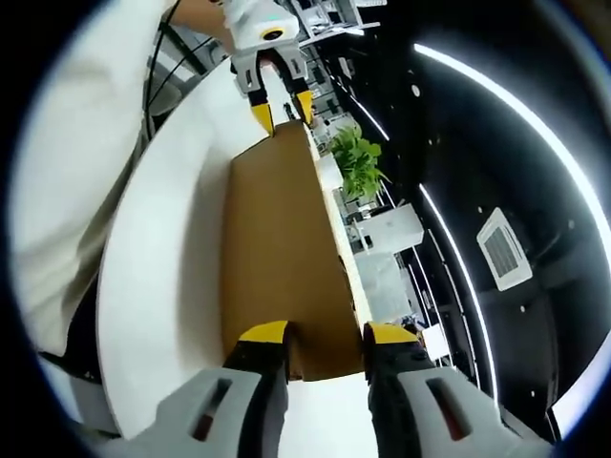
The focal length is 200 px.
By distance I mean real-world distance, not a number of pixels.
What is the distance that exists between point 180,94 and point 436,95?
10.553 feet

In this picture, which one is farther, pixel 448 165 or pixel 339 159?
pixel 448 165

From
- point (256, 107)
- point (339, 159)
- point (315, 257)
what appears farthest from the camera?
point (339, 159)

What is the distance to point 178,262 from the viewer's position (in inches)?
5.27

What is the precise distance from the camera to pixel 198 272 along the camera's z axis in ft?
0.50

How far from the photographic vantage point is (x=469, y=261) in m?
3.05

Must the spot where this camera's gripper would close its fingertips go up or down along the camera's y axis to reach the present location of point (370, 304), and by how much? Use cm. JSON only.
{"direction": "down", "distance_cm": 39.1}

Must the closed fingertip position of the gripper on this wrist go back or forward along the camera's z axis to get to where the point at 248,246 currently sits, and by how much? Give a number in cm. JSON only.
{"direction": "forward", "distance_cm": 4.4}

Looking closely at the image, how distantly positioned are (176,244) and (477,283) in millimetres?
4221

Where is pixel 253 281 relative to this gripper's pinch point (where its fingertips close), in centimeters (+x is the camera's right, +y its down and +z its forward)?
(-6.6, -1.6, 2.4)

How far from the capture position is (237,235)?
18.8 centimetres

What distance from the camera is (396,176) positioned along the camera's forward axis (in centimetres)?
487.7

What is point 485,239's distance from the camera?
2.13m

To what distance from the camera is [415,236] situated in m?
4.71

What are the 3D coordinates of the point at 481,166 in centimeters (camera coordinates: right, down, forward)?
(214.5, -88.0, 194.2)

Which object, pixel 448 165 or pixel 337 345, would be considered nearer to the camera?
pixel 337 345

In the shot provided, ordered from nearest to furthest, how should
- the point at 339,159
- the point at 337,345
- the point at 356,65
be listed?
the point at 337,345
the point at 339,159
the point at 356,65

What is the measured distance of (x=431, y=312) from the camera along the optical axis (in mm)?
4753

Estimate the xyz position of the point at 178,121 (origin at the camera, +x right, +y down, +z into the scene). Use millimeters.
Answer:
(-173, -134, 169)

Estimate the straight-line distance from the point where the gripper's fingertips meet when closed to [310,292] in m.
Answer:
0.02

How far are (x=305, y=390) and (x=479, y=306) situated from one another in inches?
169.38

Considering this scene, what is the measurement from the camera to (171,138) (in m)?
0.16

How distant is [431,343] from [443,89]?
3.91 meters

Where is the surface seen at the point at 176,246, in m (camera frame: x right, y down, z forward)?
(-0.123, 0.012, 0.138)

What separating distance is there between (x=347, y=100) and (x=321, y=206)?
5.99 meters

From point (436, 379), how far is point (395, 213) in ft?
16.94

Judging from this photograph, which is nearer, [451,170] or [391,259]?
[391,259]
